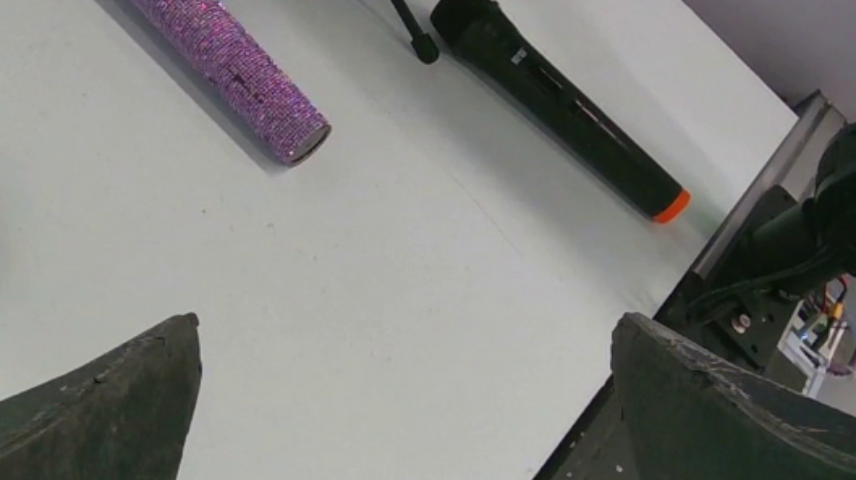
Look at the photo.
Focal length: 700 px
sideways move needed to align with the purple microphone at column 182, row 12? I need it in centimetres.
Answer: left: 13.7 cm
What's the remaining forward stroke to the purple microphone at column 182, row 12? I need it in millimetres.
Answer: 294 mm
